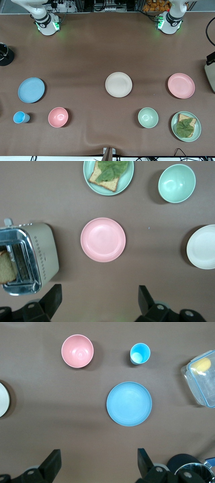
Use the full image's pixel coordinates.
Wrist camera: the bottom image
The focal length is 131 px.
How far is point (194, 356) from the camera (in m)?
0.56
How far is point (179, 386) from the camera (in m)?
0.58
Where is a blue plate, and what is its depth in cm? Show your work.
Location: (129, 403)
Edge pixels: (106, 404), (151, 404)
Size in pixels = 151 - 106 = 45 px
Real size: about 20.4 cm
Depth = focal length * real size / size in pixels = 131 * 20.4 / 45 = 59.4 cm
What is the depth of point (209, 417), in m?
0.58
